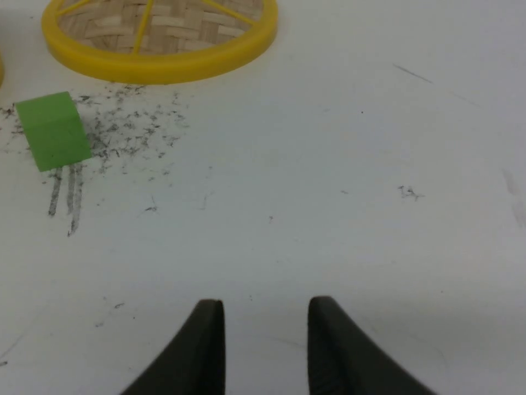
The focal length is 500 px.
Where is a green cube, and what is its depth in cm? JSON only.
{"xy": [50, 119], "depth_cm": 30.9}
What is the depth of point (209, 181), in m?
0.316
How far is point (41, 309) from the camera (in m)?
0.248
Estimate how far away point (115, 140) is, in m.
0.348
